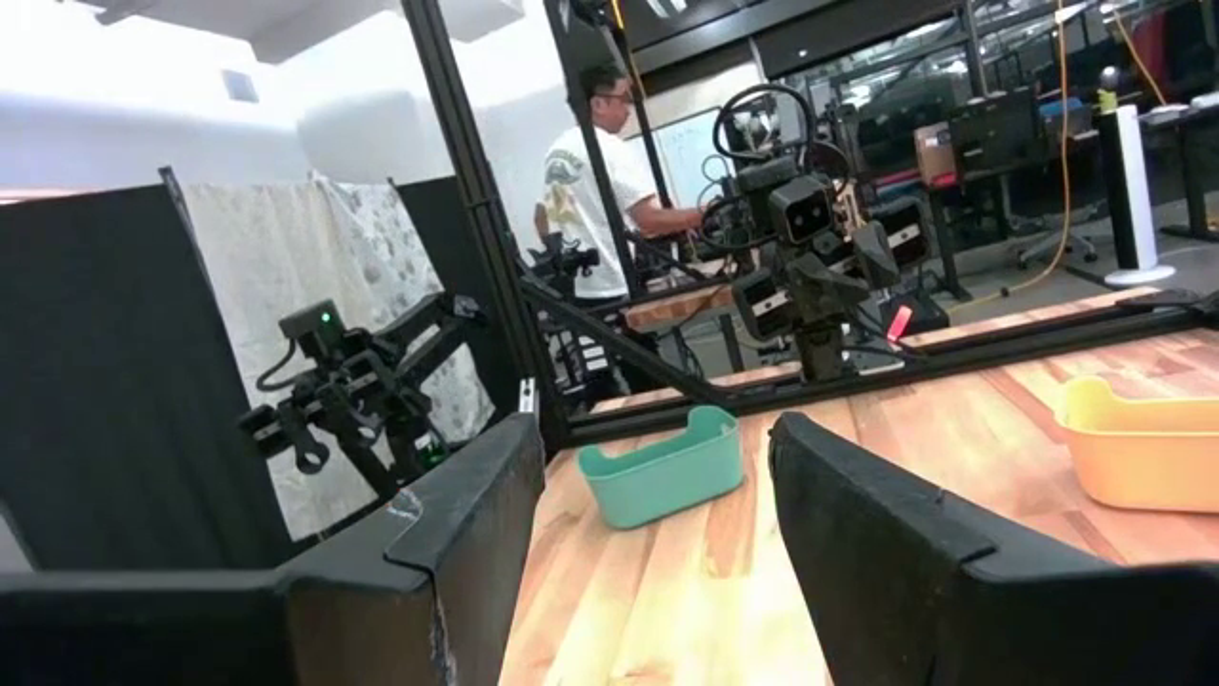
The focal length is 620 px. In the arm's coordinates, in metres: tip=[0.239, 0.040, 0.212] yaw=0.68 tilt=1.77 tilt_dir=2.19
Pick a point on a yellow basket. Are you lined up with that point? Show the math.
Yellow basket: pixel (1139, 441)
Going straight down, the gripper lands: below the image
Gap right in the image ≈ 0.276 m
Gap up in the image ≈ 0.250 m
Image right, in the arm's axes = (cos(yaw), sin(yaw)) = (cos(0.68), sin(0.68)) = (0.778, 0.629)
Image up, in the arm's axes = (-sin(yaw), cos(yaw)) = (-0.629, 0.778)
Move = gap right × image right + gap up × image up = 0.276 × (0.778, 0.629) + 0.250 × (-0.629, 0.778) = (0.057, 0.368) m
Goal = tip + move = (0.239, 0.040) + (0.057, 0.368) = (0.296, 0.408) m
Distance to move = √(0.057² + 0.368²) = 0.372 m
Lined up (within 0.02 m)? 0.372 ≥ 0.02, so no
